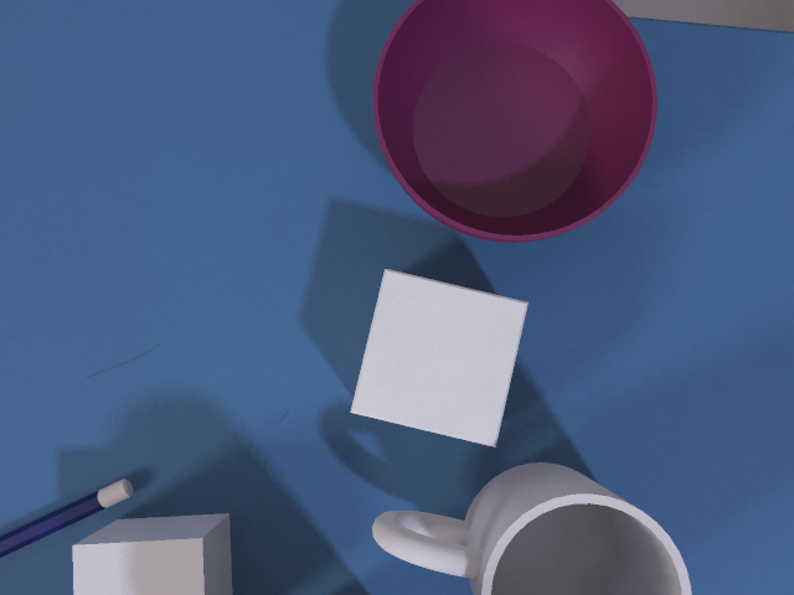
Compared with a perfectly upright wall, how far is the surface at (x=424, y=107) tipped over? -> 90 degrees.
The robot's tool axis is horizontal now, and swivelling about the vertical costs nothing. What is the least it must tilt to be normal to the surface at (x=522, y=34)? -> 36 degrees.
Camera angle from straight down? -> 4 degrees.
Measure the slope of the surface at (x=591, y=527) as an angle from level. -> 0 degrees.
